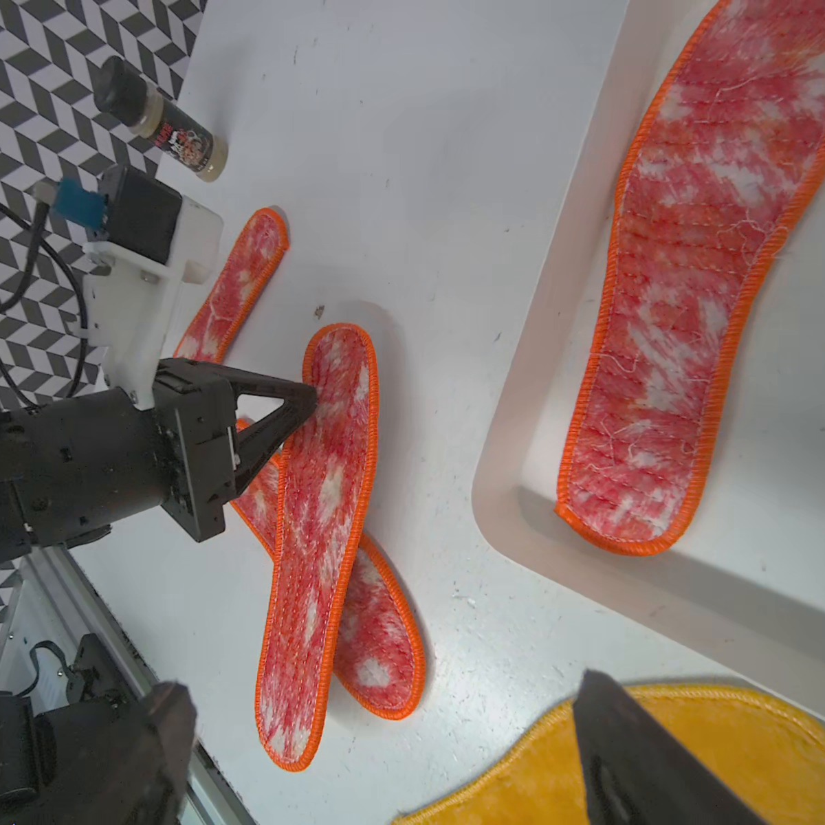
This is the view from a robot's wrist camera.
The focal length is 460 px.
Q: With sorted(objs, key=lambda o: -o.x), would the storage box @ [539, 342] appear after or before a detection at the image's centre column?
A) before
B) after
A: A
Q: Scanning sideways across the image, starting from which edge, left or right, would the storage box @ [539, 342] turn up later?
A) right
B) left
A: B
